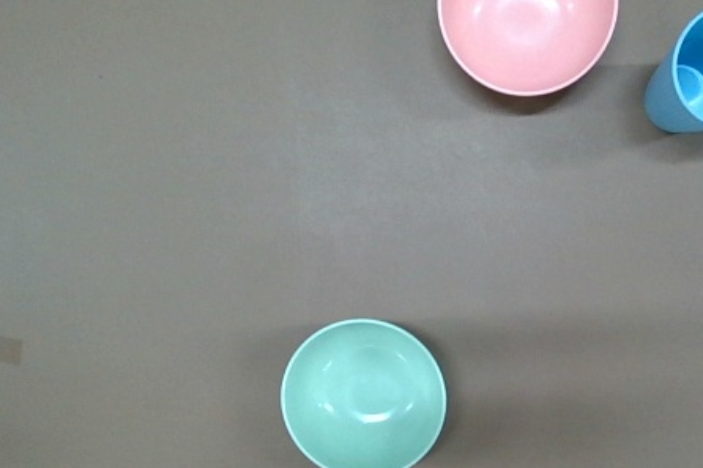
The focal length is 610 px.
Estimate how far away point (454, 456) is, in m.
0.556
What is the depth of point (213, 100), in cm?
52.1
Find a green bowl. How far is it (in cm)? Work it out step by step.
Position in the image: (361, 396)
Opposite edges: (281, 400), (445, 400)
Size in pixels = 445 - 281 = 164 px
Actual size: about 13.5 cm
Distance from the camera = focal length * actual size / size in pixels = 610 * 13.5 / 164 = 50.2 cm
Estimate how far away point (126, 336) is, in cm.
54.9
